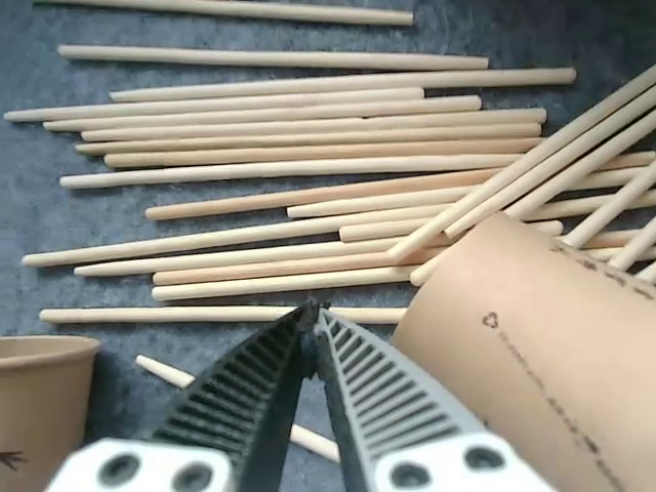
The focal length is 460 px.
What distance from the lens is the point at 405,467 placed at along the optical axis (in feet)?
0.240

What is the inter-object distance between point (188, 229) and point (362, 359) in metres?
0.115

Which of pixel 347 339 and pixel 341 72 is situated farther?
pixel 341 72

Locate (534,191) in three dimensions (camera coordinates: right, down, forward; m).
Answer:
(0.073, -0.020, 0.163)

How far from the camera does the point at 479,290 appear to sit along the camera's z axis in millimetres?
112

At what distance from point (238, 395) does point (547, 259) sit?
80 mm

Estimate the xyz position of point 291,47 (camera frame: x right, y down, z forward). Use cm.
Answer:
(-1.5, -8.6, 20.0)

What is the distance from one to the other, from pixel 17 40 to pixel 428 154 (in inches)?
8.35

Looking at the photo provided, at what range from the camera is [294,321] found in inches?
4.98

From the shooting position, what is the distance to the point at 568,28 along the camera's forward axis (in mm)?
177

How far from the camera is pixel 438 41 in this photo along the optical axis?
187mm

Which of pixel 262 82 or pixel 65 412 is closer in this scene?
pixel 65 412

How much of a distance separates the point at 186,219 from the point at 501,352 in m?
0.138

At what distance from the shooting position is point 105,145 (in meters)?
0.204

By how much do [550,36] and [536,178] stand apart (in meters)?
0.060

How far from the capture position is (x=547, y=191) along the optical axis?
0.529 feet

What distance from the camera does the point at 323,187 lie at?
18.6 centimetres

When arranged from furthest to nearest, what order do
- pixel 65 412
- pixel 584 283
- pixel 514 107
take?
pixel 514 107
pixel 65 412
pixel 584 283

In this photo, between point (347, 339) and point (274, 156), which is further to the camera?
point (274, 156)

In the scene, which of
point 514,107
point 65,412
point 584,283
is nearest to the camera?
point 584,283

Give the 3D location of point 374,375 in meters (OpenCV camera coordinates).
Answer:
(0.010, 0.027, 0.099)

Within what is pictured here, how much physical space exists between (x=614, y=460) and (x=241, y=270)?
132mm

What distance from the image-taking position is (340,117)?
7.39 inches
